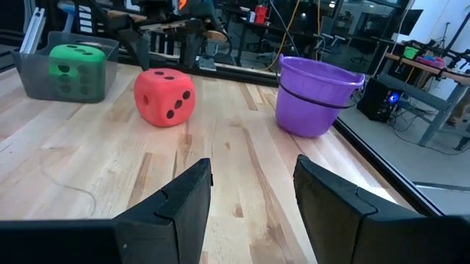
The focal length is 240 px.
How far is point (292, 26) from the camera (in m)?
3.900
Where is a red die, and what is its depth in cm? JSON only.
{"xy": [164, 86], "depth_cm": 37.2}
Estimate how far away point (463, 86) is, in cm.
243.5
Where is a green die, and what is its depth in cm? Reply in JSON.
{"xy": [78, 78], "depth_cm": 41.1}
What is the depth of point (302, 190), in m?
0.093
